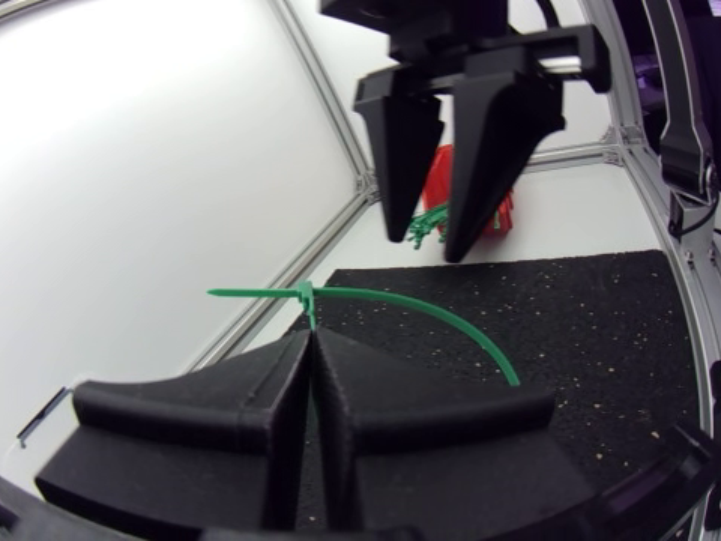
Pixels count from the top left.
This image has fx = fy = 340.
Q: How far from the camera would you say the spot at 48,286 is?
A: Approximately 0.336 meters
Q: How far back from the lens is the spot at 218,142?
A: Approximately 0.590 meters
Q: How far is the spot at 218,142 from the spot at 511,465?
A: Approximately 0.686 meters
